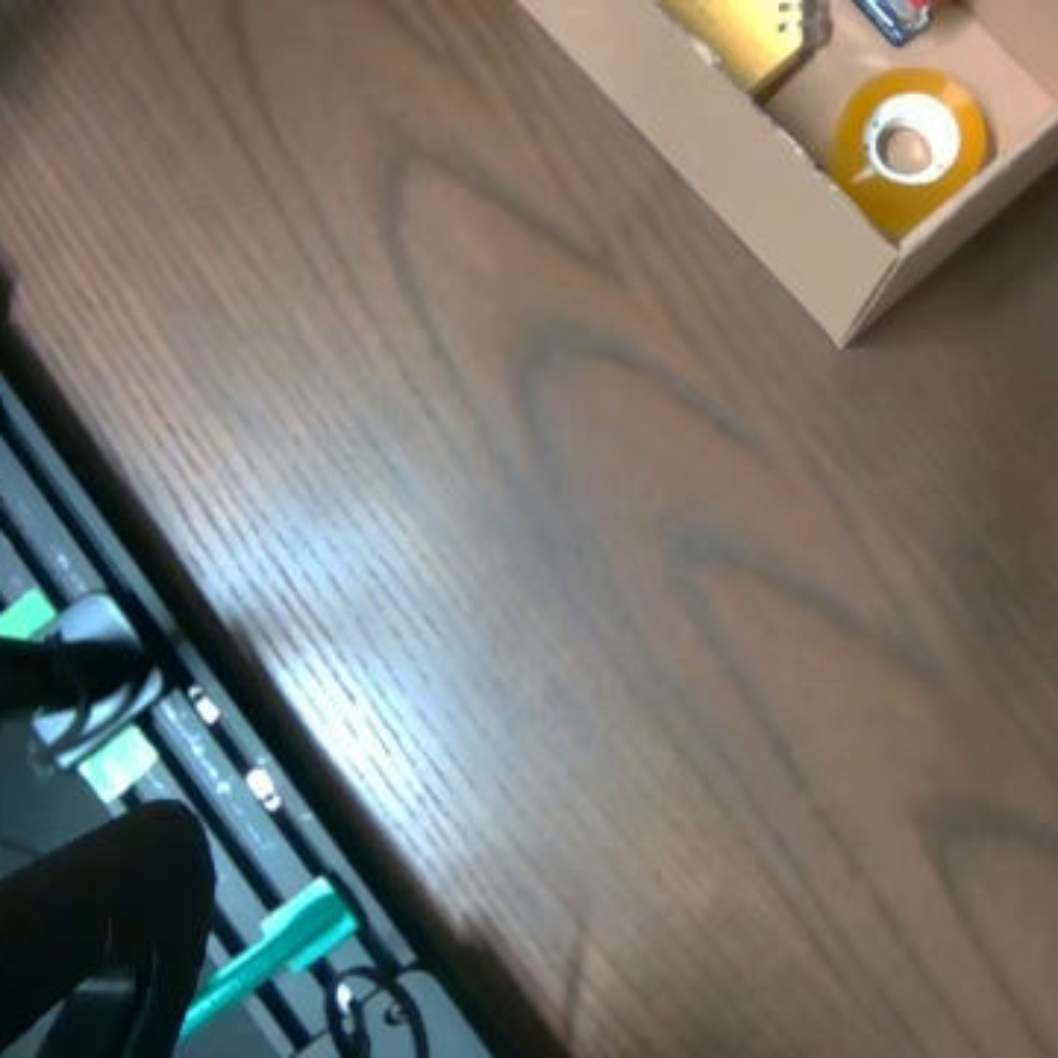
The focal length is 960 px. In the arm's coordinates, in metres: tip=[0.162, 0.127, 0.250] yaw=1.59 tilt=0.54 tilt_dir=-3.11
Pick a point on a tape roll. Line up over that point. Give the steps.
Tape roll: at (912, 142)
Where the gripper would land: (663, 695)
Error right in the image ≈ 0.094 m
Error up in the image ≈ 0.207 m
Image right, in the arm's axes = (cos(yaw), sin(yaw)) = (cos(1.59), sin(1.59)) = (-0.019, 1.000)
Image up, in the arm's axes = (-sin(yaw), cos(yaw)) = (-1.000, -0.019)
Move = error right × image right + error up × image up = 0.094 × (-0.019, 1.000) + 0.207 × (-1.000, -0.019) = (-0.209, 0.090) m
Target = tip + move = (0.162, 0.127) + (-0.209, 0.090) = (-0.047, 0.217) m
Distance to move = √((-0.209)² + 0.090²) = 0.228 m
Lined up already (within 0.02 m)? 0.228 ≥ 0.02, so no
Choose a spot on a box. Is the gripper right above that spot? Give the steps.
Box: at (1050, 57)
Where the gripper would land: (663, 695)
Error right in the image ≈ 0.150 m
Error up in the image ≈ 0.245 m
Image right, in the arm's axes = (cos(yaw), sin(yaw)) = (cos(1.59), sin(1.59)) = (-0.019, 1.000)
Image up, in the arm's axes = (-sin(yaw), cos(yaw)) = (-1.000, -0.019)
Move = error right × image right + error up × image up = 0.150 × (-0.019, 1.000) + 0.245 × (-1.000, -0.019) = (-0.248, 0.145) m
Target = tip + move = (0.162, 0.127) + (-0.248, 0.145) = (-0.086, 0.272) m
Distance to move = √((-0.248)² + 0.145²) = 0.287 m
Lined up (within 0.02 m)? 0.287 ≥ 0.02, so no
